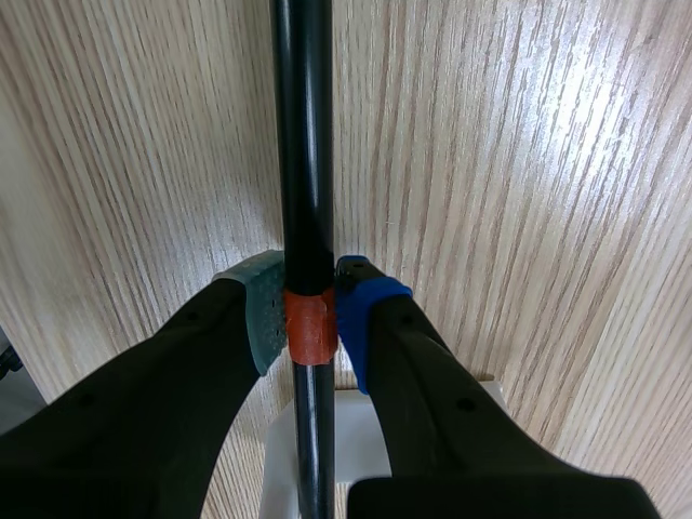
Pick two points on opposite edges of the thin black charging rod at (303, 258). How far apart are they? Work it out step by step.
True size ≈ 1.1 cm
Edges: (284, 259), (333, 258)
Size in pixels = √((333 - 284)² + (259 - 258)²) = 49 px
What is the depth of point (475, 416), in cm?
6.0
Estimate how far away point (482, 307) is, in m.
0.138
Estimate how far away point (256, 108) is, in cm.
10.3
